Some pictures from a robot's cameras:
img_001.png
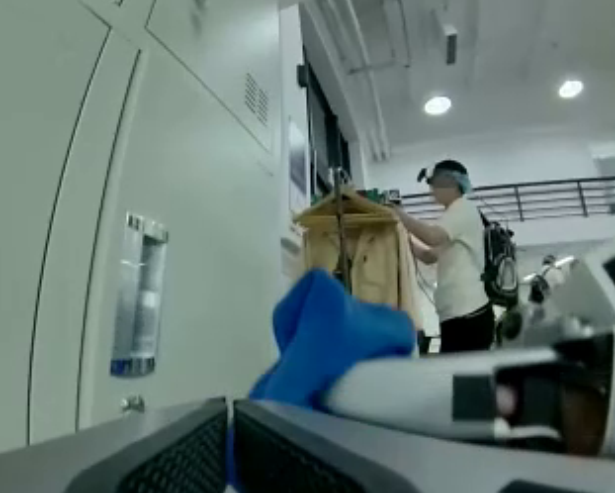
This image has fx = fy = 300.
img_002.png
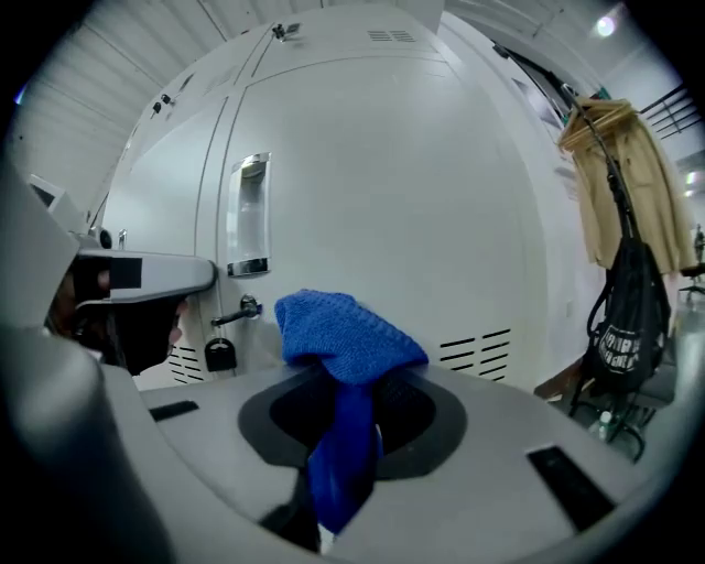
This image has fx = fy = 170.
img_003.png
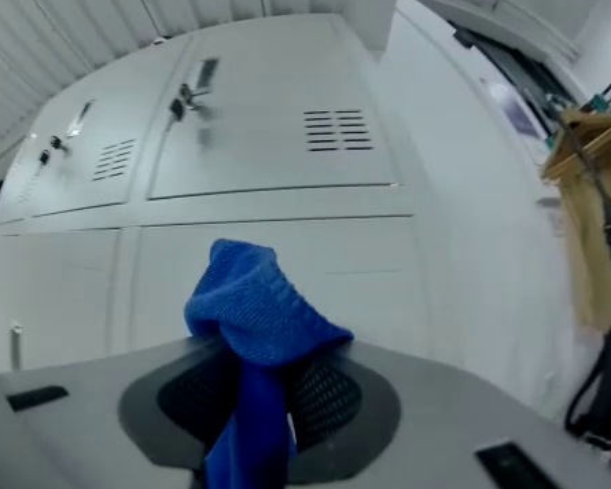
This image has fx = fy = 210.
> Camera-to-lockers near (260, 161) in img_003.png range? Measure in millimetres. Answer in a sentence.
That's 195 millimeters.
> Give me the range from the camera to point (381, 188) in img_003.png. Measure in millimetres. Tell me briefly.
About 191 millimeters from the camera.
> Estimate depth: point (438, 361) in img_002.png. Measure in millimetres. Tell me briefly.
Depth: 110 millimeters.
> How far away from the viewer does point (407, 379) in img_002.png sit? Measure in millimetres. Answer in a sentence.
The camera is 69 millimeters from point (407, 379) in img_002.png.
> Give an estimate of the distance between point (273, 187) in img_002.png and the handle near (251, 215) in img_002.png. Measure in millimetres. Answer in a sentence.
The distance is about 28 millimeters.
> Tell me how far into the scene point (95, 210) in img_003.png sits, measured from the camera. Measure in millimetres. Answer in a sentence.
I'd say 173 millimeters.
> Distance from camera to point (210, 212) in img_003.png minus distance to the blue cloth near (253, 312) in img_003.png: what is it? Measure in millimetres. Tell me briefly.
Roughly 104 millimeters farther from the camera.
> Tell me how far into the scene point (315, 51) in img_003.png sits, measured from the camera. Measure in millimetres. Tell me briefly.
Estimated at 258 millimeters.
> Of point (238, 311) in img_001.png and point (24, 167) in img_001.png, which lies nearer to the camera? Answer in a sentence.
Point (24, 167) in img_001.png is nearer the lens.
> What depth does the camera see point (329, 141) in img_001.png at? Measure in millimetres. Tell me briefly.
Estimated at 5327 millimeters.
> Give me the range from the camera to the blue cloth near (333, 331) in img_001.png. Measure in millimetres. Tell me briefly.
Somewhere near 129 millimeters.
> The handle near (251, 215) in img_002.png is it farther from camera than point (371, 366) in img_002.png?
Yes
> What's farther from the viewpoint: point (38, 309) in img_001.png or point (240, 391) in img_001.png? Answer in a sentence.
Point (240, 391) in img_001.png is deeper.
